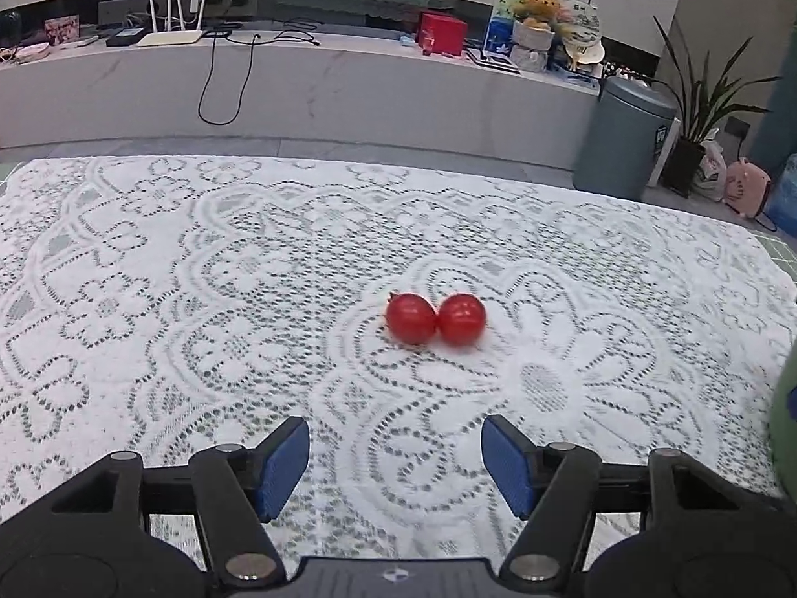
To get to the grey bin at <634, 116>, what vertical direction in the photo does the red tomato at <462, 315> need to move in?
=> Up.
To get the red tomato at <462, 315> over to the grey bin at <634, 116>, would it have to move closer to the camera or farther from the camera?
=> Farther.
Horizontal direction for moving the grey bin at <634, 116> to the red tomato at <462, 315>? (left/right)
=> Left.
